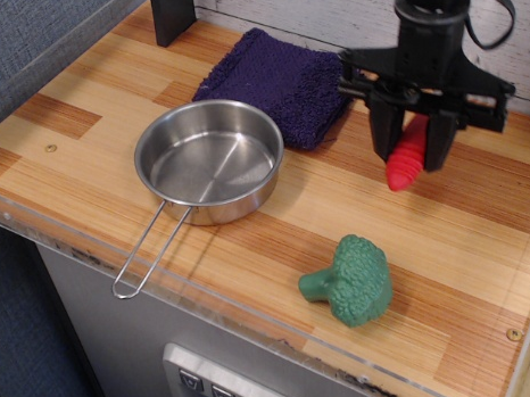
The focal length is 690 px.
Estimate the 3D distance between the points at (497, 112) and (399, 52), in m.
0.066
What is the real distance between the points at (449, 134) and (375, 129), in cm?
4.6
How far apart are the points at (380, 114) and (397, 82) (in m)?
0.023
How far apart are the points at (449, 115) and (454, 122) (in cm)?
0.5
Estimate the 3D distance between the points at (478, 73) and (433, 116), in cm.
3.5
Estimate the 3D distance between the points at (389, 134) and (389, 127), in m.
0.007
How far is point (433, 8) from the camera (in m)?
0.356
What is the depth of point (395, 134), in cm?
44.2
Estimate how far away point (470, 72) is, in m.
0.396
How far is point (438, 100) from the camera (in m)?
0.407
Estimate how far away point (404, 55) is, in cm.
38.4
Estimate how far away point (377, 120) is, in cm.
41.9
